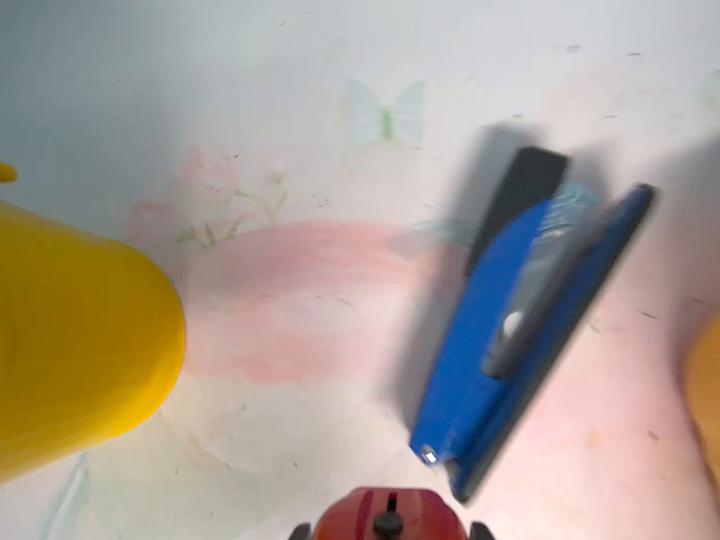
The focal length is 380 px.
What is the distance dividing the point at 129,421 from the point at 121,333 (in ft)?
0.172

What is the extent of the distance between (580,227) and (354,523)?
0.517 feet

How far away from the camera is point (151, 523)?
0.612 ft

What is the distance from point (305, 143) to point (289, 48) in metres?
0.047

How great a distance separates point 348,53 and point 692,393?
24.0 cm

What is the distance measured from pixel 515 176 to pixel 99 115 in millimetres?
205

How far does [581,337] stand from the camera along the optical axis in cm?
19.2

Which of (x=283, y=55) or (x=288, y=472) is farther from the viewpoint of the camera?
(x=283, y=55)

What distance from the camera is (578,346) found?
0.192 metres

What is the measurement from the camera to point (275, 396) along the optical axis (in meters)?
0.192

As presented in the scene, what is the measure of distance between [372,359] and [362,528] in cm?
12.1

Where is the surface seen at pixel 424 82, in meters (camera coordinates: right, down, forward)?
(0.035, -0.091, 0.211)

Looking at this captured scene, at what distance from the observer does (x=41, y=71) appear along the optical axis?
21.1 centimetres

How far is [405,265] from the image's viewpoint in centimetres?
19.9

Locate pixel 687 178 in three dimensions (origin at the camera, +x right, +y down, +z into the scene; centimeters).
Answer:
(17.8, -4.6, 20.1)

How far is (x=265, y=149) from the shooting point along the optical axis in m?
0.208

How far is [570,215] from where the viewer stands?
0.173 metres

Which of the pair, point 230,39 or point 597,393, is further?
point 230,39

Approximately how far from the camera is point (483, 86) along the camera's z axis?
210mm

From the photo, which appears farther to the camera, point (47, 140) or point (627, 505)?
point (47, 140)

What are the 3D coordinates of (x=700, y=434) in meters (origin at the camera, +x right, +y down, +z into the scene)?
(0.176, 0.079, 0.178)
